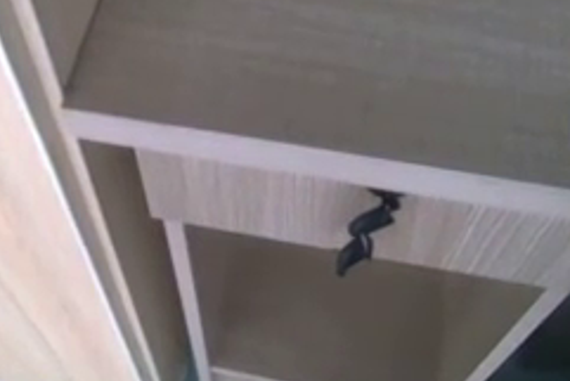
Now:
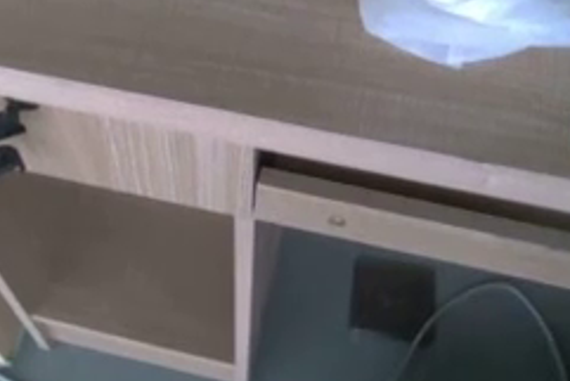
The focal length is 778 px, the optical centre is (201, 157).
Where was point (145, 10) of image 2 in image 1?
[548, 92]
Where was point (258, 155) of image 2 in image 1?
out of view
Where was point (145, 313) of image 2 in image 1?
[326, 359]
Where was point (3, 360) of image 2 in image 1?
out of view
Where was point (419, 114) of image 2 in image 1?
out of view
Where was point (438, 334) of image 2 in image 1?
out of view
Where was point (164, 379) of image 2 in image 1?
out of view
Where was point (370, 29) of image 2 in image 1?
out of view
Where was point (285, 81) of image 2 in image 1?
out of view
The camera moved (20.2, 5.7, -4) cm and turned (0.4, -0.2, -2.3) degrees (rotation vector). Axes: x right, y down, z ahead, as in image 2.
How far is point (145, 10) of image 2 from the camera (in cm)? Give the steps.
Match in image 1: (548, 92)
Lens distortion: small
Corrected for the turn = (548, 92) rotated by (-0.4, 0.2, 2.3) degrees = (553, 111)
Shift in x = 553 - 145 = 408 px
Pixels from centre = 553 - 201 = 352 px
Depth = (focal length · move right - pixels from centre · move ahead) / shift = (778 · 20.2 - 352 · (-4)) / 408 = (15715.6 - (-1408)) / 408 = 17123.6 / 408 = 42.0 cm
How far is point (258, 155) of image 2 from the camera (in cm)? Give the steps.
Match in image 1: out of view, so can't triangulate
Depth ≈ 45.2 cm
